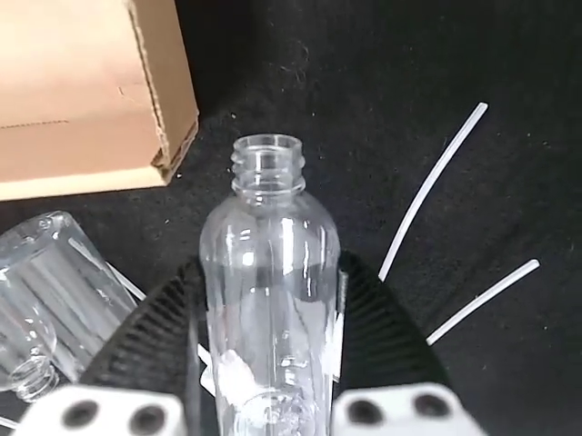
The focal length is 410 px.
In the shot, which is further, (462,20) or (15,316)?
(15,316)

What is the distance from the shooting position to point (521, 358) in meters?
0.223

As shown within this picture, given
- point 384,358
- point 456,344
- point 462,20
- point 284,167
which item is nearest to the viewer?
point 384,358

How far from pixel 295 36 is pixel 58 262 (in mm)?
127

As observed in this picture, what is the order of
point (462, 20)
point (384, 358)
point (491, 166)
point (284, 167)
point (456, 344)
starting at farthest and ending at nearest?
point (456, 344)
point (491, 166)
point (462, 20)
point (284, 167)
point (384, 358)

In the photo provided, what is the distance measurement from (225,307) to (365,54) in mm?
98

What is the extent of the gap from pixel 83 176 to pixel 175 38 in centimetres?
5.4

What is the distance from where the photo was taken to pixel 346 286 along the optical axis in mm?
118

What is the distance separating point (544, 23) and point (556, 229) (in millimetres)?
88

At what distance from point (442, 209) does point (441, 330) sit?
5.8 cm

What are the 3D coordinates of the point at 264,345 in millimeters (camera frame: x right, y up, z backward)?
(-6, -38, -119)

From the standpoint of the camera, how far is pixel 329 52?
0.475 ft

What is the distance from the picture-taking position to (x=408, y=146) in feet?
0.532

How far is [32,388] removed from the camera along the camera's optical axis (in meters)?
0.204

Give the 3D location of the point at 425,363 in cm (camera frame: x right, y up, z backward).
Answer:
(2.9, -3.2, -8.8)

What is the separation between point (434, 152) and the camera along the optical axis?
0.163m

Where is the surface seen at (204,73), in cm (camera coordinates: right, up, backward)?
(-2.9, 5.1, -15.0)

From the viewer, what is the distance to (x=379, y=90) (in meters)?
0.151

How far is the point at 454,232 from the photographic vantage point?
0.599ft

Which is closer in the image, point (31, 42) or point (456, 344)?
point (31, 42)

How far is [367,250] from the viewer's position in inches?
7.43

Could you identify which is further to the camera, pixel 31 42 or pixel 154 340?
pixel 31 42

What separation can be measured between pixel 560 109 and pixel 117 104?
0.538 ft
